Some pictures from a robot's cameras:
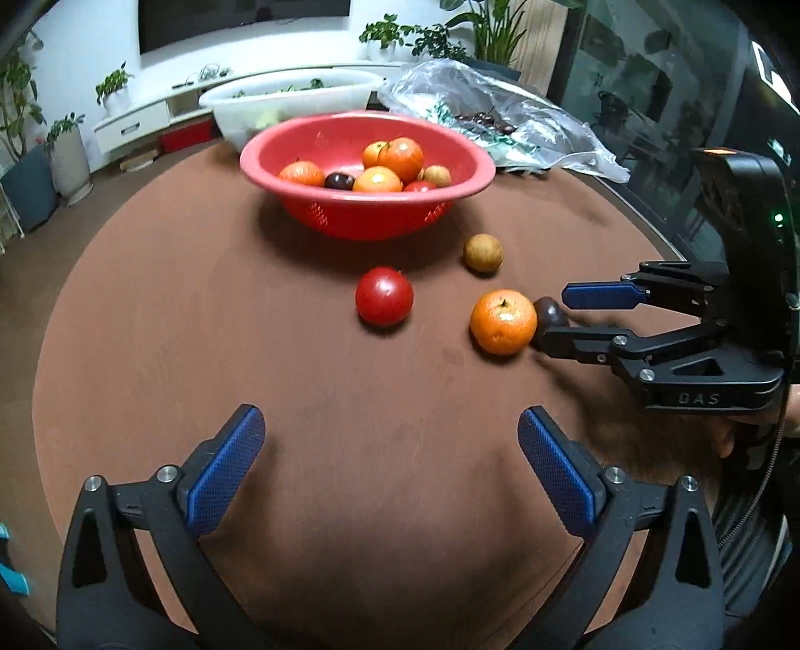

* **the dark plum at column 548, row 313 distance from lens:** 166 mm.
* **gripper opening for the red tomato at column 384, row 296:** 31 mm.
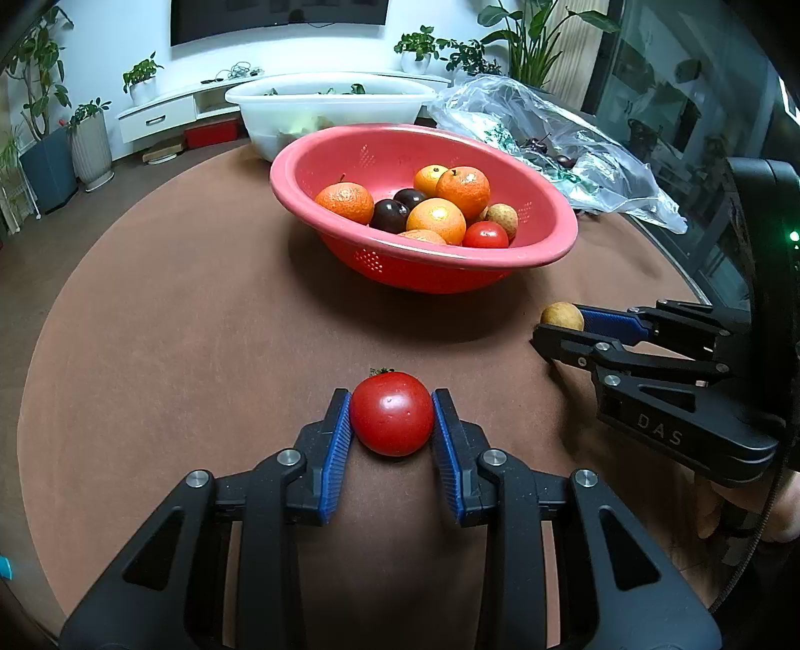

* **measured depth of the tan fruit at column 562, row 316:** 157 mm.
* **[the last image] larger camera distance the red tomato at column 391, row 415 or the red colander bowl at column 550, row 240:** The red colander bowl.
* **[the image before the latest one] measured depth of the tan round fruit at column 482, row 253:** 198 mm.
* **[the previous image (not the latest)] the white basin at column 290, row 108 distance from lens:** 239 mm.
